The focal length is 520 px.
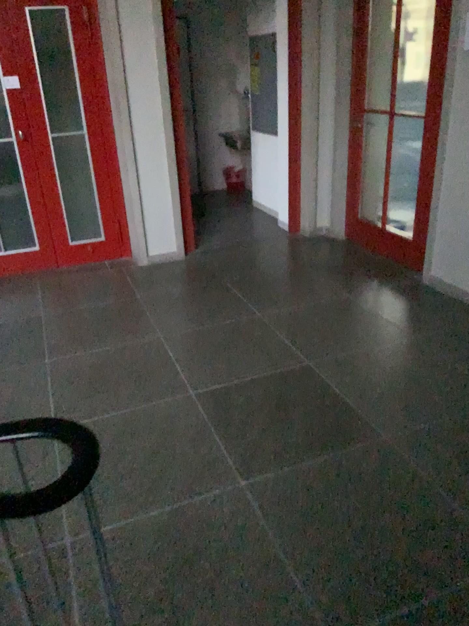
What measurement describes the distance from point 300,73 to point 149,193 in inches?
67.6

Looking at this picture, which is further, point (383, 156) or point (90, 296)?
point (383, 156)

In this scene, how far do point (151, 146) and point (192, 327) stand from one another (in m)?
1.67

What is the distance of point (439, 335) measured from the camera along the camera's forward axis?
10.1 ft

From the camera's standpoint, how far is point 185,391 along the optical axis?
2676 mm

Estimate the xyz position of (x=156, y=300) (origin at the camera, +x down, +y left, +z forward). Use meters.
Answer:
(-0.04, 0.55, 3.71)

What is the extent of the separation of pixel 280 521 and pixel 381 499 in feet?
1.28

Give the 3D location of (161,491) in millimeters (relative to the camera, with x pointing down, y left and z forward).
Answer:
(727, 284, 2053)

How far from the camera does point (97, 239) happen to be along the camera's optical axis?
4531 millimetres

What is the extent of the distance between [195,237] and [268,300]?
156 cm

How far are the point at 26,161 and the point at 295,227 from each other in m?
2.41

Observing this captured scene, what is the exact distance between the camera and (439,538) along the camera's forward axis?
1.79 metres

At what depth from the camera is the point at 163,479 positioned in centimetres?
211

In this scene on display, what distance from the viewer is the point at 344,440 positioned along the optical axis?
89.4 inches

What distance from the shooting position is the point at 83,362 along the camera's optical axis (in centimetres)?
299

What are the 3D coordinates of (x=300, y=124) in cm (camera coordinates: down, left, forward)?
(-163, -60, 472)

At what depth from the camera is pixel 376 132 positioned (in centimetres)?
420

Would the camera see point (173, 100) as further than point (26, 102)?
Yes

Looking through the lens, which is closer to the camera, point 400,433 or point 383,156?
point 400,433

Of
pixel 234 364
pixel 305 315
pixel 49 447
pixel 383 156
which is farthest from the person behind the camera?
pixel 383 156

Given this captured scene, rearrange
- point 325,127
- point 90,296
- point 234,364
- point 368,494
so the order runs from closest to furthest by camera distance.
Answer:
point 368,494, point 234,364, point 90,296, point 325,127

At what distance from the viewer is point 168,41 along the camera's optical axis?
158 inches

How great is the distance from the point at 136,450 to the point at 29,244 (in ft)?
8.73
